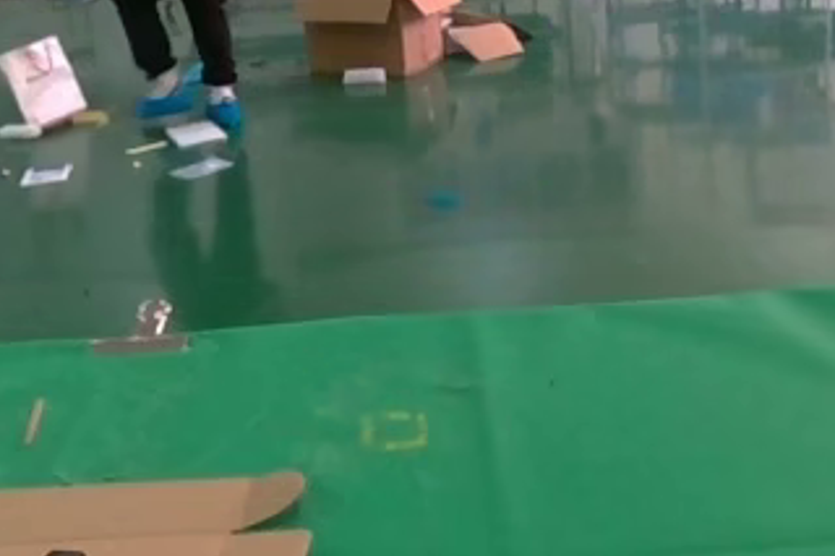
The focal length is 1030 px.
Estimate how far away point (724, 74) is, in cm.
442.5
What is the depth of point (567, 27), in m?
5.463
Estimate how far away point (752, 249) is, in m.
2.776
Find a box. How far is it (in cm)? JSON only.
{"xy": [371, 22], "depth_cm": 432.3}
